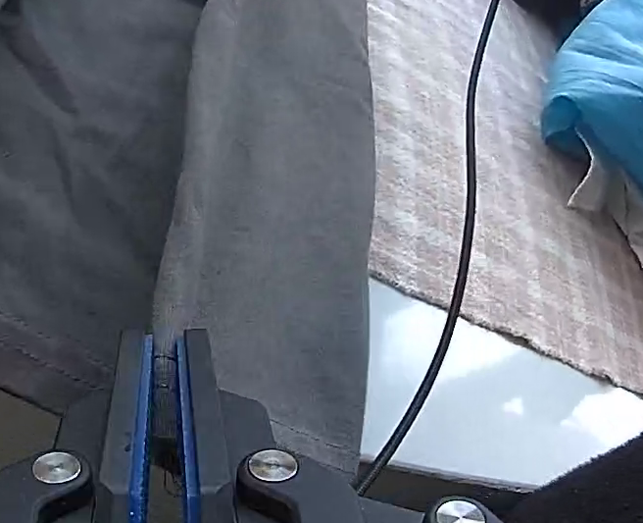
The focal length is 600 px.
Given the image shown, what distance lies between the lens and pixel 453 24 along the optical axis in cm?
41.3

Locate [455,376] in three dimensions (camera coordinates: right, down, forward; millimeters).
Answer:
(57, 48, 246)

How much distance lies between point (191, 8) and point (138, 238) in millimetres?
116

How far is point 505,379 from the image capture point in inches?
10.52

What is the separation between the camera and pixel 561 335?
31.4cm

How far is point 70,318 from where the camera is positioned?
15.1cm

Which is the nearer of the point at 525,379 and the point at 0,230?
the point at 0,230

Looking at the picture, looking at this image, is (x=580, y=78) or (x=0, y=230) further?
(x=580, y=78)

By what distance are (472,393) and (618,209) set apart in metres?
0.260

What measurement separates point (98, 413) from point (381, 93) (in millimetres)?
251

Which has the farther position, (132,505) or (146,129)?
(146,129)

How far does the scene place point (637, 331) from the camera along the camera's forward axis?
391 millimetres

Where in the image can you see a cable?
(469, 111)

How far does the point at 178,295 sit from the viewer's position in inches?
5.62

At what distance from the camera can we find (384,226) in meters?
0.257

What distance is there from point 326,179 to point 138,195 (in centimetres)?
7.3

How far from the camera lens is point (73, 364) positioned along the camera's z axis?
0.479ft

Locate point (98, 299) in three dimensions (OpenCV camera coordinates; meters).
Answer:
(-0.061, 0.011, 0.158)
